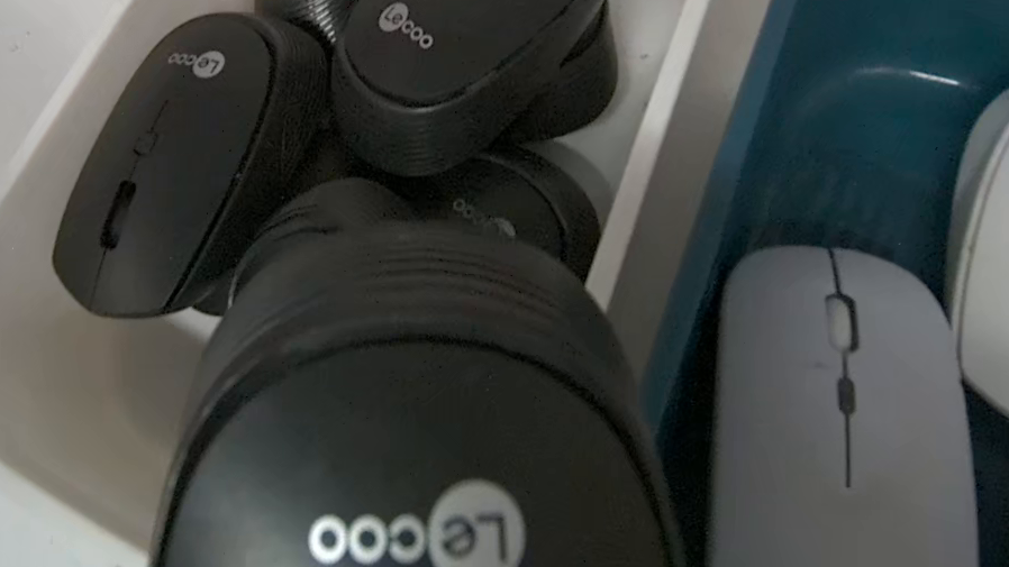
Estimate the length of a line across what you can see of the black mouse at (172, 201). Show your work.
Physical size ≈ 8.9 cm
Endpoints: (109, 315), (273, 20)
Size in the image = √((273 - 109)² + (315 - 20)²) = 338 px
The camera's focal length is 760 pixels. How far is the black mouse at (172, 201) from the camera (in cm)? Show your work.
Distance = focal length · physical size / size in the image = 760 · 8.9 / 338 = 20.0 cm
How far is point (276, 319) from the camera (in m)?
0.085
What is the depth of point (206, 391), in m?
0.083
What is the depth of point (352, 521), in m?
0.074
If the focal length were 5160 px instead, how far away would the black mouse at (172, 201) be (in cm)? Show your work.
Distance = focal length · physical size / size in the image = 5160 · 8.9 / 338 = 135.9 cm
